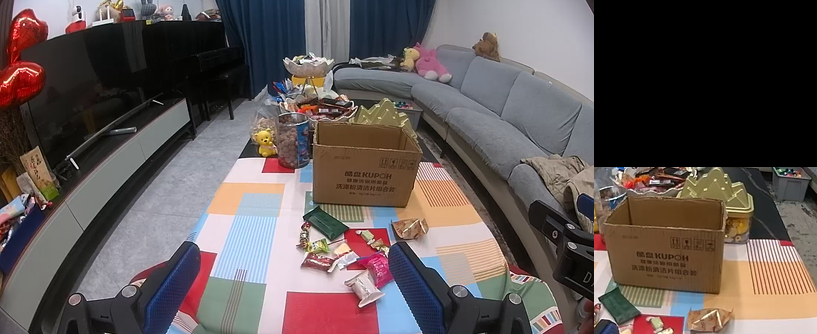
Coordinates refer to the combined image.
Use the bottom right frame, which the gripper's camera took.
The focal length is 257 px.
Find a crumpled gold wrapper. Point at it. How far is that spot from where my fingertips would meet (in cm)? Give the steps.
Where the fingertips would meet: pixel (727, 315), depth ~ 12.9 cm
Crumpled gold wrapper: pixel (710, 318), depth ~ 43.4 cm
Forward = object depth - fingertip depth = 43.4 - 12.9 = 30.5 cm
Right of the fingertips ~ -2.7 cm
Down from the fingertips ~ 9.2 cm
Straight-line distance = sqrt(forward**2 + right**2 + down**2) = sqrt(30.5**2 + (-2.7)**2 + 9.2**2) = 32.0 cm
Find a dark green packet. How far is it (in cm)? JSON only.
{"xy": [619, 302], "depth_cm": 47.9}
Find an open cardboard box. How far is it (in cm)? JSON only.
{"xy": [666, 246], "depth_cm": 46.2}
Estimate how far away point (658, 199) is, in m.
0.57
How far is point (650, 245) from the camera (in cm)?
46.1
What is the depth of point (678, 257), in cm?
47.5
